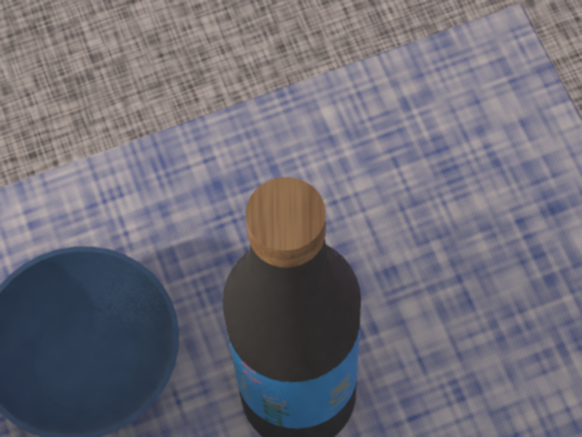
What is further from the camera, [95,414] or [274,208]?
[95,414]

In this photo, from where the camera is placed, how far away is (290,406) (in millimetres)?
673

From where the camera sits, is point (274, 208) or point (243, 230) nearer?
point (274, 208)

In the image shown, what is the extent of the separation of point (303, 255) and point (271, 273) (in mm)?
23

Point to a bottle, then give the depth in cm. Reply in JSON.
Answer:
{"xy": [293, 317], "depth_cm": 59.4}

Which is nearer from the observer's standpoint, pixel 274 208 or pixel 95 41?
pixel 274 208

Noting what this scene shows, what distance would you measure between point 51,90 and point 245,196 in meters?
1.033

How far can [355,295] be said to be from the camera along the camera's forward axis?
2.039 feet

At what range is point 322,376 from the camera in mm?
640

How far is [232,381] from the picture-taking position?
2.491 feet

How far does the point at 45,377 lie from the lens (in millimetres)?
759

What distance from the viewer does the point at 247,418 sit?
0.746m

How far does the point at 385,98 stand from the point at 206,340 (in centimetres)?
17.3

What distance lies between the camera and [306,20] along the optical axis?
5.968ft

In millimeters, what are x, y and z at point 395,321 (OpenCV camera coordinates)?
(55, 55, 770)

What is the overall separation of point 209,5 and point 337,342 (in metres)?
1.262

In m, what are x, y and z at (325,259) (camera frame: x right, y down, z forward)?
(0.013, 0.016, 0.576)

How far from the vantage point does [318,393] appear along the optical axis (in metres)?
0.661
